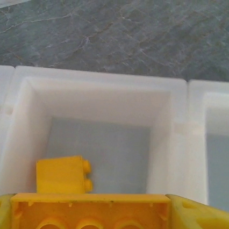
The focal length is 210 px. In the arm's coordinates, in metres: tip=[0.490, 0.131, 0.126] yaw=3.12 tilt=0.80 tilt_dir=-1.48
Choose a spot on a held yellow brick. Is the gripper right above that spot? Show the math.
Held yellow brick: at (91, 228)
Spot straight below the gripper: (94, 206)
Gap right in the picture ≈ 0.000 m
Gap up in the picture ≈ -0.008 m
Picture right, in the arm's axes = (cos(yaw), sin(yaw)) = (cos(3.12), sin(3.12)) = (-1.000, 0.022)
Picture up, in the arm's axes = (-sin(yaw), cos(yaw)) = (-0.022, -1.000)
Move = gap right × picture right + gap up × picture up = 0.000 × (-1.000, 0.022) + (-0.008) × (-0.022, -1.000) = (0.000, 0.008) m
Target = tip + move = (0.490, 0.131) + (0.000, 0.008) = (0.490, 0.139) m
Length of the move = √(0.000² + 0.008²) = 0.008 m
Lined up (within 0.02 m)? 0.008 < 0.02, so yes
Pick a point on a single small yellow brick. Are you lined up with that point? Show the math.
Single small yellow brick: at (63, 175)
Spot straight below the gripper: (94, 206)
Gap right in the picture ≈ -0.032 m
Gap up in the picture ≈ 0.022 m
Picture right, in the arm's axes = (cos(yaw), sin(yaw)) = (cos(3.12), sin(3.12)) = (-1.000, 0.022)
Picture up, in the arm's axes = (-sin(yaw), cos(yaw)) = (-0.022, -1.000)
Move = gap right × picture right + gap up × picture up = -0.032 × (-1.000, 0.022) + 0.022 × (-0.022, -1.000) = (0.032, -0.023) m
Target = tip + move = (0.490, 0.131) + (0.032, -0.023) = (0.522, 0.108) m
Length of the move = √(0.032² + (-0.023)²) = 0.039 m
Lined up (within 0.02 m)? 0.039 ≥ 0.02, so no
